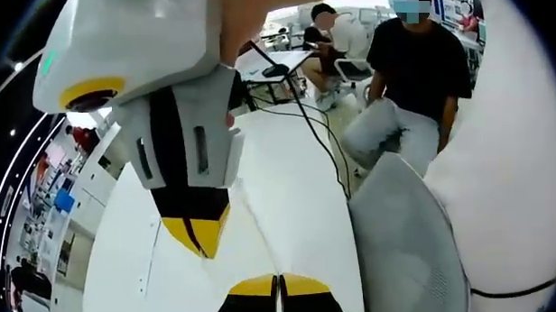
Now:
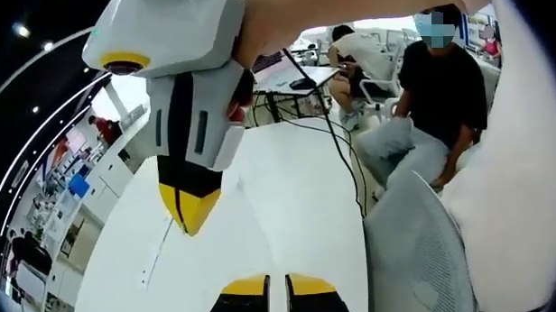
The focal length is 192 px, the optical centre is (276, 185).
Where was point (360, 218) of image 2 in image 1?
[344, 199]
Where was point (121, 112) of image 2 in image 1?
[96, 118]
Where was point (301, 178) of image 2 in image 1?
[282, 167]
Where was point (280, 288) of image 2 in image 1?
hidden
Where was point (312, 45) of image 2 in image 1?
[283, 29]
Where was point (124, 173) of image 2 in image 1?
[106, 181]
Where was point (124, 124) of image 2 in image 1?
[100, 131]
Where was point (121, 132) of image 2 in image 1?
[98, 138]
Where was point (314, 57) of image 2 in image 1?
[286, 40]
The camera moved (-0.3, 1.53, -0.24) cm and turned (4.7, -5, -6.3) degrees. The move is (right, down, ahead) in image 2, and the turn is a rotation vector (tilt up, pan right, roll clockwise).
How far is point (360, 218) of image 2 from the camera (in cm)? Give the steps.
In image 1: (344, 199)
Lens distortion: too large to triangulate
Depth ≈ 39.5 cm
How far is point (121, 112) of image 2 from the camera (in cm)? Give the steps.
In image 1: (96, 118)
Lens distortion: too large to triangulate
Depth ≈ 399.8 cm
